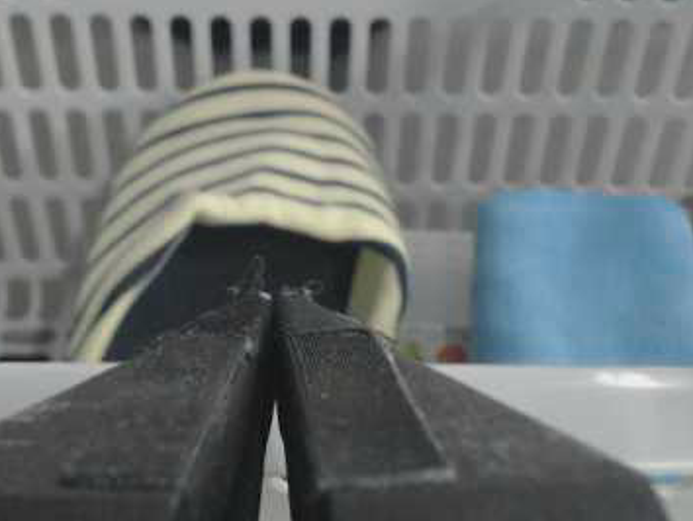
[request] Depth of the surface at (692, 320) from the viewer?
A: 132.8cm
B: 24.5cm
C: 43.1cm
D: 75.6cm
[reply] C
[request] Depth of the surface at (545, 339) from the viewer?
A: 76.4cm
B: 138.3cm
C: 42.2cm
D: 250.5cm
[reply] C
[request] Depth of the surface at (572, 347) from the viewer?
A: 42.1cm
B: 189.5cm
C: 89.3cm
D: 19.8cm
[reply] A
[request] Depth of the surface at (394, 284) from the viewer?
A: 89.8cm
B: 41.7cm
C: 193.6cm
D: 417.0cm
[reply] B
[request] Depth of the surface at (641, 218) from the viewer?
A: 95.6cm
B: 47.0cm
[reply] B
